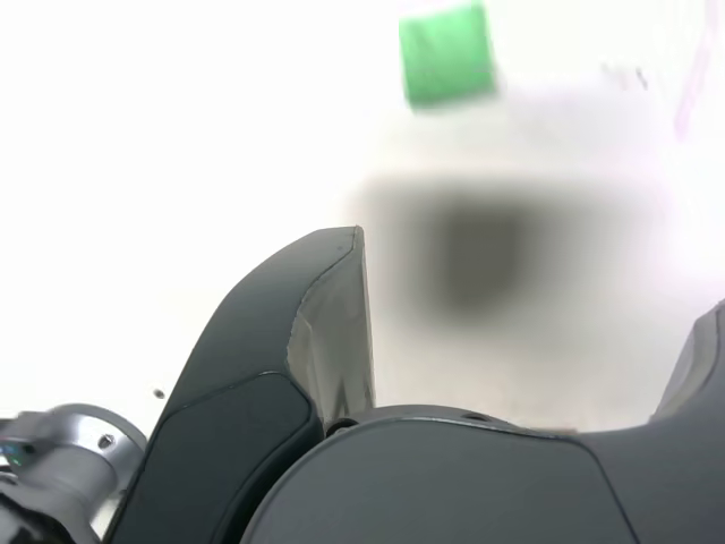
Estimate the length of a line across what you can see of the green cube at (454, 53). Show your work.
Physical size ≈ 4.6 cm
Edges: (402, 62), (491, 48)
Apparent size = √((491 - 402)² + (62 - 48)²) = 90 px
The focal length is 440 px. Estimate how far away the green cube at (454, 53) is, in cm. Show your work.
Depth = focal length × physical size / apparent size = 440 × 4.6 / 90 = 22.5 cm
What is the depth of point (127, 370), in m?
0.345
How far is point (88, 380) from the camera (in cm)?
35.3
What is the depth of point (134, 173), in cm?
27.5
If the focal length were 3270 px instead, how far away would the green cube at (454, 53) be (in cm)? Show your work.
Depth = focal length × physical size / apparent size = 3270 × 4.6 / 90 = 167.1 cm
